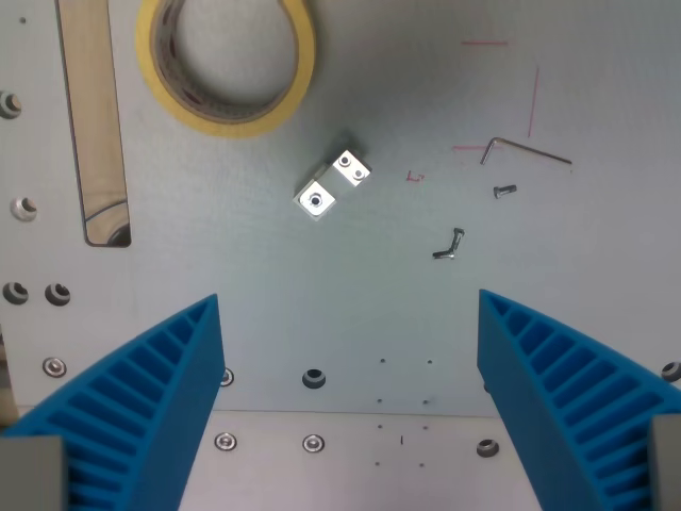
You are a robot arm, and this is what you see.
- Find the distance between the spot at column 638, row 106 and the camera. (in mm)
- 328 millimetres.
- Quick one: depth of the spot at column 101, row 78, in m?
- 0.318 metres.
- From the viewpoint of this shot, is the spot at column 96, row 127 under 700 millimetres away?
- Yes.
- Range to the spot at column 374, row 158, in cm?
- 33.7 centimetres.
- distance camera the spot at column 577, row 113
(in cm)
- 32.8 centimetres.
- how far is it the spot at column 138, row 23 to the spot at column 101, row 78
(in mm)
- 45 millimetres.
